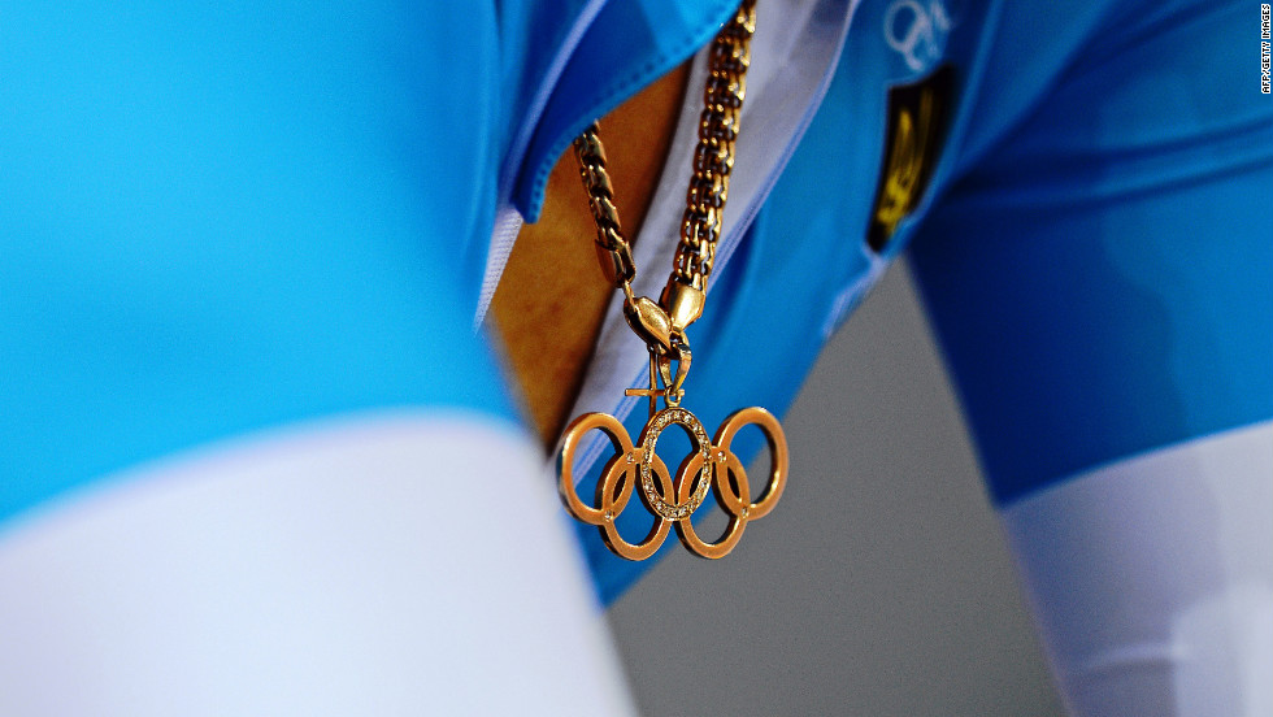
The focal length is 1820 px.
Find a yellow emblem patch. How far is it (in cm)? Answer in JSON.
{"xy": [909, 151], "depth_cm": 52.7}
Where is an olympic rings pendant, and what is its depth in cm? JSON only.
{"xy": [672, 490], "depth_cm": 43.8}
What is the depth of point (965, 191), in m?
0.578
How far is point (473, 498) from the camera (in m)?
0.289
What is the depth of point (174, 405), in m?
0.276
